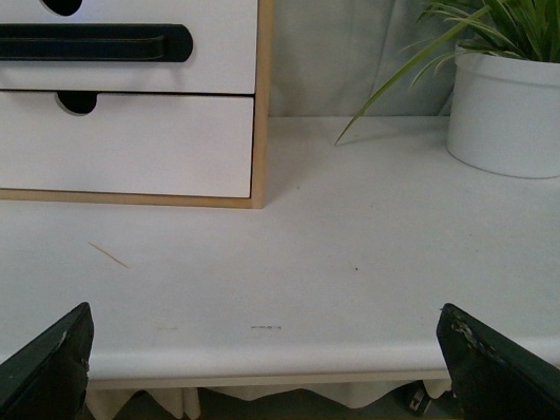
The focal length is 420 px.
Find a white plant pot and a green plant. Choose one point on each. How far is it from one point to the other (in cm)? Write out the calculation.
White plant pot: pixel (504, 119), depth ~ 46.6 cm
Green plant: pixel (502, 3), depth ~ 45.1 cm
Offset in the image plane ~ 12.3 cm
Depth offset = 46.6 - 45.1 = 1.5 cm
Distance = sqrt(offset in the image plane**2 + depth offset**2) = sqrt(12.3**2 + 1.5**2) = 12.4 cm
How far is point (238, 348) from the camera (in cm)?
27.6
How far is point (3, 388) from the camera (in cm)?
7.0
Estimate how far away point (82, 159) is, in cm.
40.6
